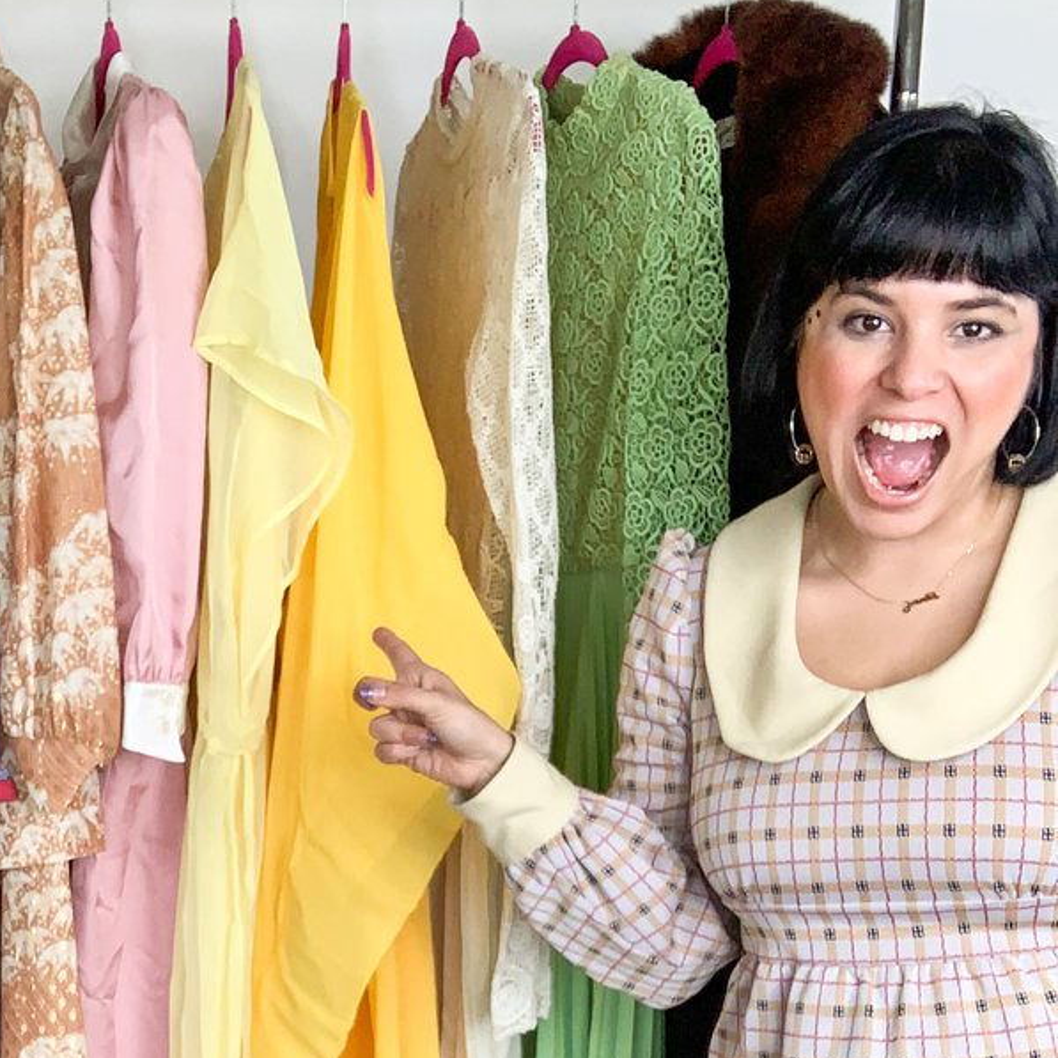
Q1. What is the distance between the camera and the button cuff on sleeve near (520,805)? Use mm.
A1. ~2123 millimetres.

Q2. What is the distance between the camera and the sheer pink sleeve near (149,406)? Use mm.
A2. ~2109 millimetres.

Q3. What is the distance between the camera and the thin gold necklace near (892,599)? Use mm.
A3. ~2086 millimetres.

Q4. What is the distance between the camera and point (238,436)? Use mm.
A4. ~2115 millimetres.

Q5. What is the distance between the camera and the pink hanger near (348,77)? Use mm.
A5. ~2233 millimetres.

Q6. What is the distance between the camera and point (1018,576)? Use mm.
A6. ~2040 millimetres.

